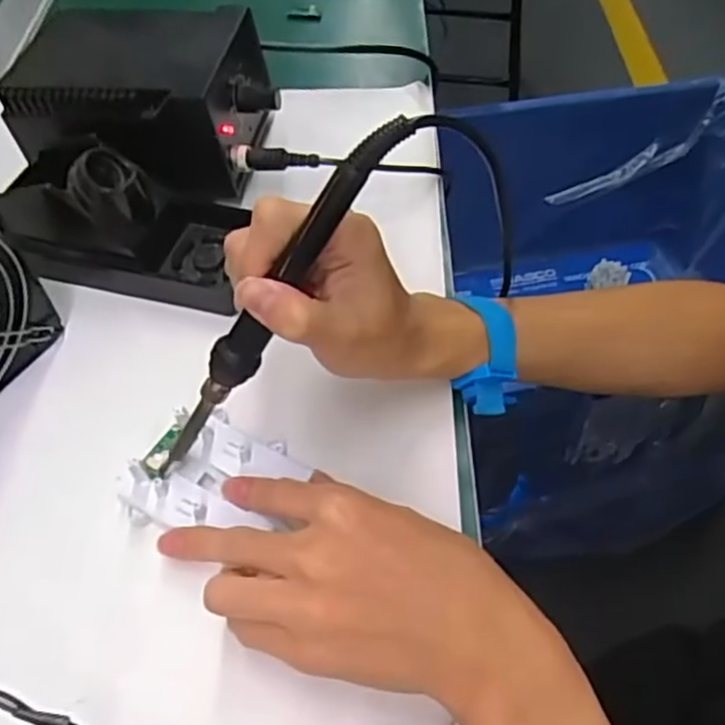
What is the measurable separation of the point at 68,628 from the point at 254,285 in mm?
200

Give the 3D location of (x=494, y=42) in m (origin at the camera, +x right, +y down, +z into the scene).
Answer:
(0.334, -0.811, 1.672)

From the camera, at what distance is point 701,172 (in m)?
0.880

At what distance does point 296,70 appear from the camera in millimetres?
550

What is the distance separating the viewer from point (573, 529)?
81.5cm

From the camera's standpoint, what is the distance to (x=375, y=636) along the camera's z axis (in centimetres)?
27.3

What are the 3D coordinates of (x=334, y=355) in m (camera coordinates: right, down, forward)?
(-0.012, -0.003, 0.322)

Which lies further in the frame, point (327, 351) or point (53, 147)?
point (53, 147)

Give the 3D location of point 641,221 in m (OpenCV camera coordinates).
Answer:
(0.413, -0.209, 0.966)

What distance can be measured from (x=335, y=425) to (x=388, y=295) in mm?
91

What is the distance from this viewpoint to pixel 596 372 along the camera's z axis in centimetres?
40.4

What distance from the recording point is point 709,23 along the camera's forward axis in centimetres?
162.9

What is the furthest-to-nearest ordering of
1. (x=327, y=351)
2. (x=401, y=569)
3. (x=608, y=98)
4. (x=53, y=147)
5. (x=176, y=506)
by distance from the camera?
(x=608, y=98)
(x=53, y=147)
(x=176, y=506)
(x=327, y=351)
(x=401, y=569)

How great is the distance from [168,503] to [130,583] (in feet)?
0.146

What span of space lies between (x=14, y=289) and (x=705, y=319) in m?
0.400

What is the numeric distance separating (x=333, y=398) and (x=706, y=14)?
5.895ft

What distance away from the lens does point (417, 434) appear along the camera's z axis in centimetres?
38.4

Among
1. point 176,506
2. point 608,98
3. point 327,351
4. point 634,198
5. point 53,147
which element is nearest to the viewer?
point 327,351

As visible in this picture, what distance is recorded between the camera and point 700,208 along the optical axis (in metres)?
0.944

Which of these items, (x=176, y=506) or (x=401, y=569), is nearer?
(x=401, y=569)

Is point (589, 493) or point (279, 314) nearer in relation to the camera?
point (279, 314)

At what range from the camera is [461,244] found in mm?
976

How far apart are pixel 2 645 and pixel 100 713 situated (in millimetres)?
66
